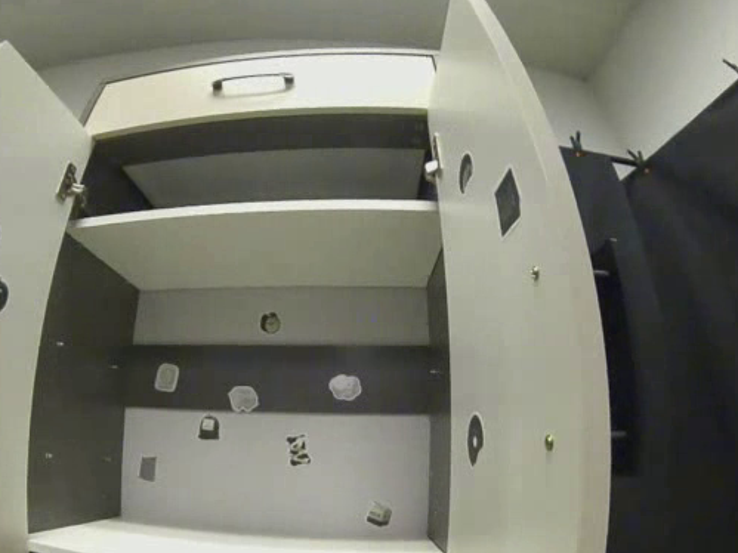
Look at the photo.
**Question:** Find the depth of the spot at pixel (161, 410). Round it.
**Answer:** 68cm.

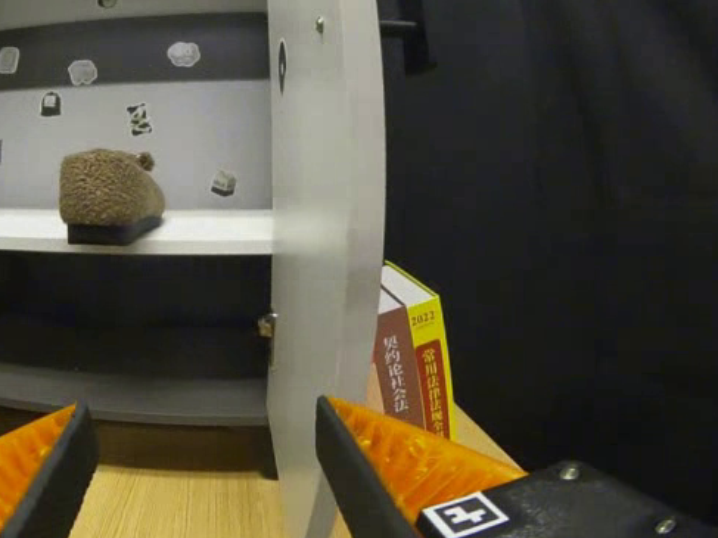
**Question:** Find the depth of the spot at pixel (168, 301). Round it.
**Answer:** 67cm.

